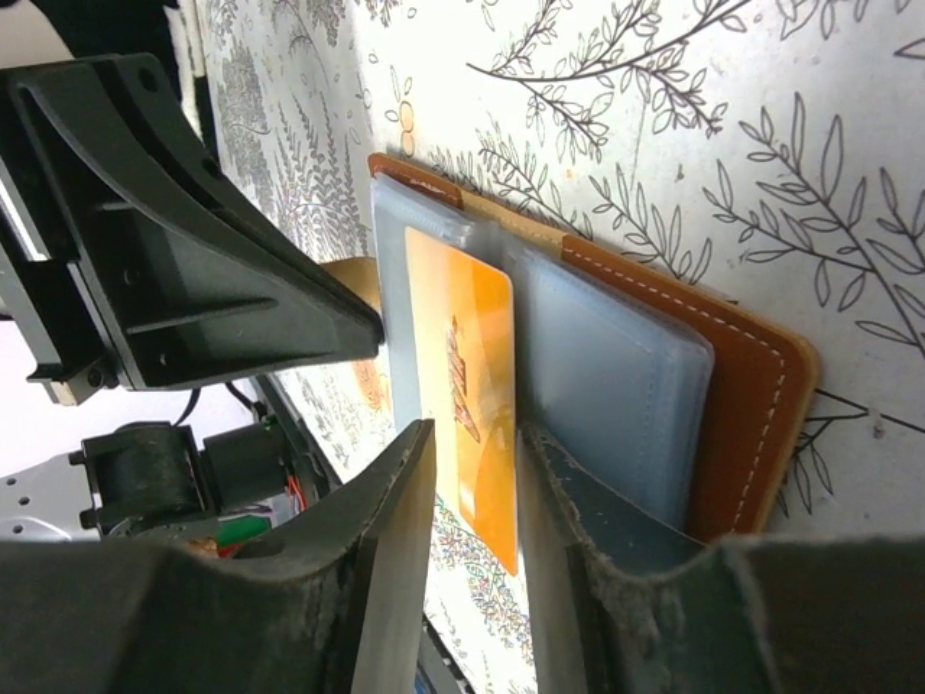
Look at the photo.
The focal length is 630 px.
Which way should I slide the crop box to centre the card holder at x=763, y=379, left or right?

right

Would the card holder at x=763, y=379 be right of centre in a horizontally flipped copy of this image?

no

